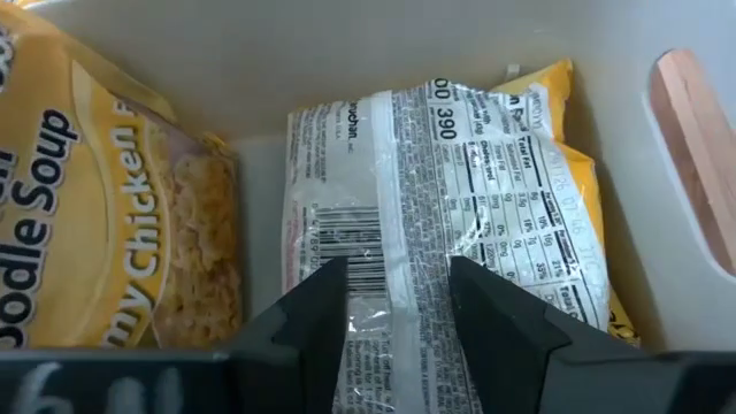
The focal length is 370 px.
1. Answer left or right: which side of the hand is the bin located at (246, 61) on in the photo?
left
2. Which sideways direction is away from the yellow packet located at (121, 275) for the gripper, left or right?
right
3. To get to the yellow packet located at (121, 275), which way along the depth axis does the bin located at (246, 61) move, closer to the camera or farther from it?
closer
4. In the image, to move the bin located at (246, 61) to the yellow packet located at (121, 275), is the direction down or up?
down
